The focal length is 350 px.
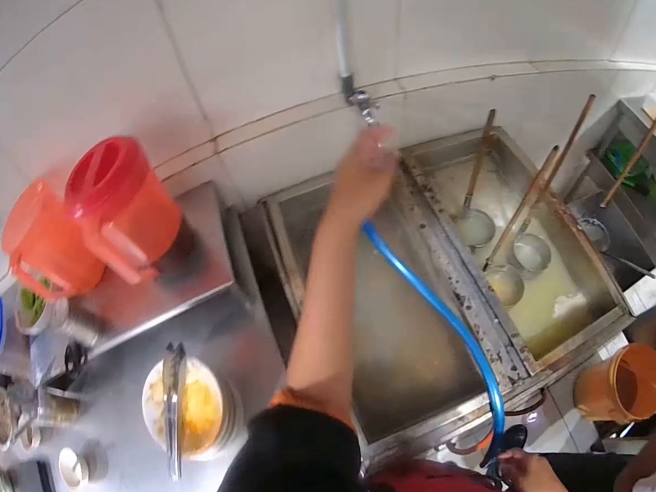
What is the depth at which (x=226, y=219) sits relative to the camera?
0.733 m

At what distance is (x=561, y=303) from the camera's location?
639mm

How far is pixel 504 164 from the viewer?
31.41 inches

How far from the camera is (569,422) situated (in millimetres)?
1062

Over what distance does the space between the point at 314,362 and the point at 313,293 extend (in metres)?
0.072

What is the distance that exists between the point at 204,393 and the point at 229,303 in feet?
0.616

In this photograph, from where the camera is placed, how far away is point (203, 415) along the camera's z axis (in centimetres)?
48.2

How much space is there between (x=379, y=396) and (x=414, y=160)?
0.532 m

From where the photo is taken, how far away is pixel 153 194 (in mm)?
470

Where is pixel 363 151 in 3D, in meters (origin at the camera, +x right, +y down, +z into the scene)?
(0.037, -0.105, 0.374)

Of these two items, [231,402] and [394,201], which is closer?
[231,402]

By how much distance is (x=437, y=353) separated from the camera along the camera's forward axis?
0.618 m

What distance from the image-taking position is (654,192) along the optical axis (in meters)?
0.930

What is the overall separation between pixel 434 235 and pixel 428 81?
349 mm

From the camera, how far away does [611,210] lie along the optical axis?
33.28 inches

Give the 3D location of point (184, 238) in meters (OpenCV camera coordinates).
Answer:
(-0.269, -0.018, 0.604)

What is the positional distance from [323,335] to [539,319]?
55.3 cm

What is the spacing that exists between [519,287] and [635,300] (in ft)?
4.520

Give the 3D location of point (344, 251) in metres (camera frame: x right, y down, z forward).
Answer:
(0.017, 0.005, 0.351)
